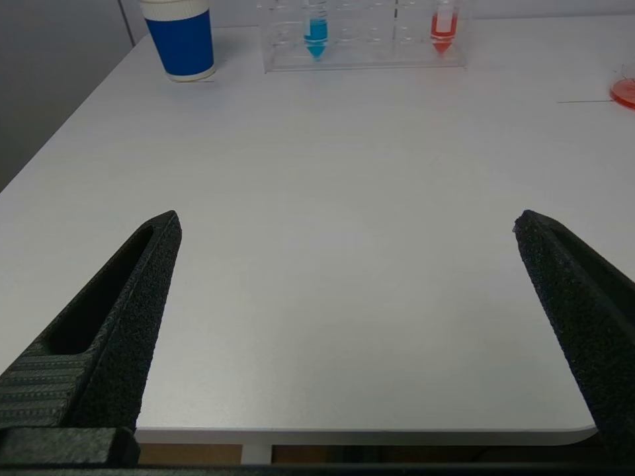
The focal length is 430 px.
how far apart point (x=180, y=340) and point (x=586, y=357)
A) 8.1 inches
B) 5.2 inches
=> A) 8.1 inches
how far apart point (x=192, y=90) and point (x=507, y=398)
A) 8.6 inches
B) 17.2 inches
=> B) 17.2 inches
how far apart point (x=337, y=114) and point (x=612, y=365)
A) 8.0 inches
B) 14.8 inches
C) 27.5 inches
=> B) 14.8 inches
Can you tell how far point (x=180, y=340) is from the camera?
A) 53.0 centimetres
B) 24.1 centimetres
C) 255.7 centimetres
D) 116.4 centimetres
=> B) 24.1 centimetres
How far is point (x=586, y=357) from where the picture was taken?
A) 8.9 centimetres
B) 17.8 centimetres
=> A) 8.9 centimetres
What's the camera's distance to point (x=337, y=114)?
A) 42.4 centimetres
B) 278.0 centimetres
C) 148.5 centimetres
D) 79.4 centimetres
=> A) 42.4 centimetres
